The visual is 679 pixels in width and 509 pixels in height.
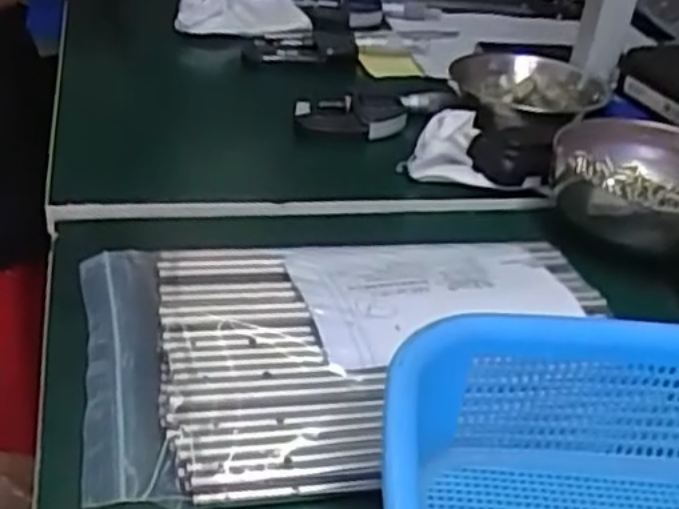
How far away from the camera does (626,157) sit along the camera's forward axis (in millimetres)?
618

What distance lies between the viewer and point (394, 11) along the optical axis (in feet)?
3.151

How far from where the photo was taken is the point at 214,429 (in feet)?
1.262

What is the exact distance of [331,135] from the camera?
67.9cm

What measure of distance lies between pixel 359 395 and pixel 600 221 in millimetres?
234

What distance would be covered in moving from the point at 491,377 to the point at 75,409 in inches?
7.63

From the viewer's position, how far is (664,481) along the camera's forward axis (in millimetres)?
389

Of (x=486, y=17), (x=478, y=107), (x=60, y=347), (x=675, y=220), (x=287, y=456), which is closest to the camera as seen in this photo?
(x=287, y=456)

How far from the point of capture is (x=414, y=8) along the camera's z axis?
978 mm

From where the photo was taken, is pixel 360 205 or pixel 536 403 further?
pixel 360 205

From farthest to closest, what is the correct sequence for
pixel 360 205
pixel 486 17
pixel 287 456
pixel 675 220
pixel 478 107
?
pixel 486 17, pixel 478 107, pixel 360 205, pixel 675 220, pixel 287 456

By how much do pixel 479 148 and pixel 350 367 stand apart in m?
0.260

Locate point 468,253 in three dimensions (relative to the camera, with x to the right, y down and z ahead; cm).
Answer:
(7.9, 0.0, 52.5)

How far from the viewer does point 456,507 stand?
14.25 inches

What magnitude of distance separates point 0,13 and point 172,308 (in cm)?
59.3

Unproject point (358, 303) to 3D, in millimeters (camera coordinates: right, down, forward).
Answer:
(10, 26, 454)

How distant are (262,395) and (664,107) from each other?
436 millimetres

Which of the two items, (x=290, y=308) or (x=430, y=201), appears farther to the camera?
(x=430, y=201)

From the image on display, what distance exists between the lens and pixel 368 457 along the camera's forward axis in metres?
0.383

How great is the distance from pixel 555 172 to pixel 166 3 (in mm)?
466

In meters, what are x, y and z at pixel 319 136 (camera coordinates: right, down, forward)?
(-0.016, -0.093, 0.681)

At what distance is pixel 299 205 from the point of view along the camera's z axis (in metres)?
0.587

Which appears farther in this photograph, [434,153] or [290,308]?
[434,153]
